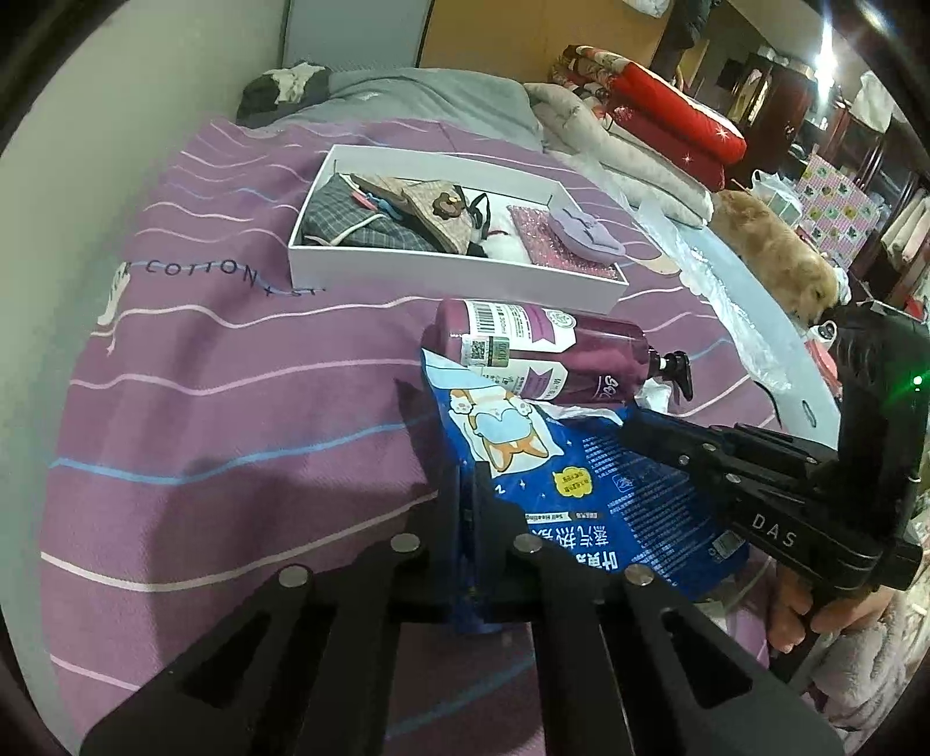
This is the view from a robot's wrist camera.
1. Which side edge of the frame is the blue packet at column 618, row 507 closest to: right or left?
right
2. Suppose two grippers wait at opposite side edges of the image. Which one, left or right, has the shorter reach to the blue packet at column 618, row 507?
right
